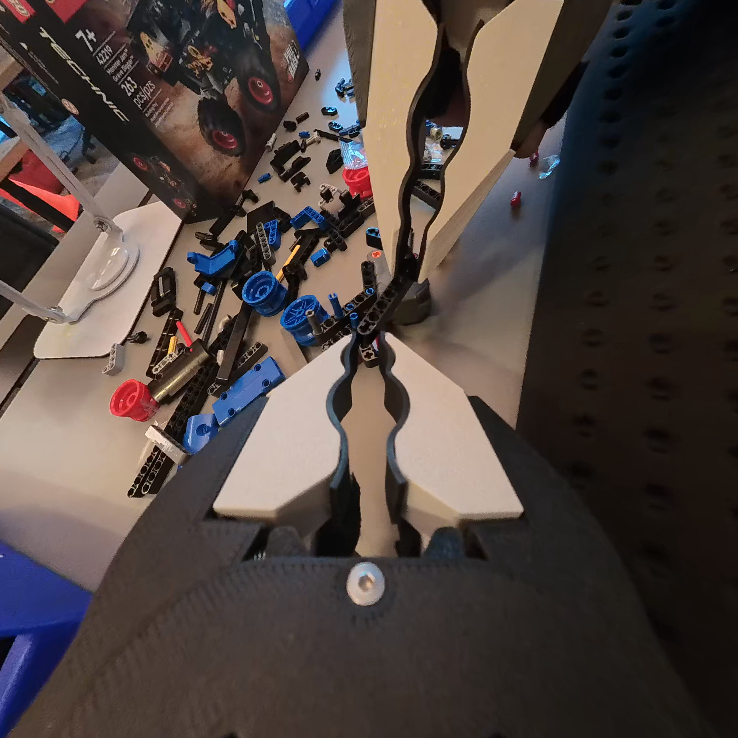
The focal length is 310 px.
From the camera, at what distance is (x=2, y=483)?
289 millimetres

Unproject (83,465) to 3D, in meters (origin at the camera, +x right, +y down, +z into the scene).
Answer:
(-0.239, 0.081, 0.259)

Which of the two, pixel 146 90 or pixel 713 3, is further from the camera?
pixel 146 90

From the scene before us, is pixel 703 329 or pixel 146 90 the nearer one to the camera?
pixel 703 329

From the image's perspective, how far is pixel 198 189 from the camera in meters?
0.31

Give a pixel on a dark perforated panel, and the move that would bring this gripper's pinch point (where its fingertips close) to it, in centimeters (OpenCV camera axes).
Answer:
(639,359), offset (11.6, 1.1, -1.8)

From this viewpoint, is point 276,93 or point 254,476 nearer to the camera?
point 254,476

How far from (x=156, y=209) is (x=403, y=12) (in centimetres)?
41.6

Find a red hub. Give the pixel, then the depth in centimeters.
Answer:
(130, 405), 24.9 centimeters

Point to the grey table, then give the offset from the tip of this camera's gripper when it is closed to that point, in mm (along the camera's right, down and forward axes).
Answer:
(459,331), offset (55, -8, 38)

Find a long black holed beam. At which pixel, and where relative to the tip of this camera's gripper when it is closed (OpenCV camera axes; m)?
[379,307], offset (0.005, -0.014, -0.002)

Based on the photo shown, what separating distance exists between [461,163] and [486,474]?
121mm

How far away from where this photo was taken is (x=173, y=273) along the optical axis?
326 millimetres

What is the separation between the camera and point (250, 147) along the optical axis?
0.35 meters

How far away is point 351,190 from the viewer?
0.27m

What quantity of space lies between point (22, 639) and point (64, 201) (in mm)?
3435

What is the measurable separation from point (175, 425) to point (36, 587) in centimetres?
11.7

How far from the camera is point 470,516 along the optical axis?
0.06m

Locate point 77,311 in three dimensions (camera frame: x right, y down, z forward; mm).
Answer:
(-334, -65, 354)

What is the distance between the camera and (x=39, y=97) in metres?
3.12

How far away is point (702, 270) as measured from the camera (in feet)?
0.45
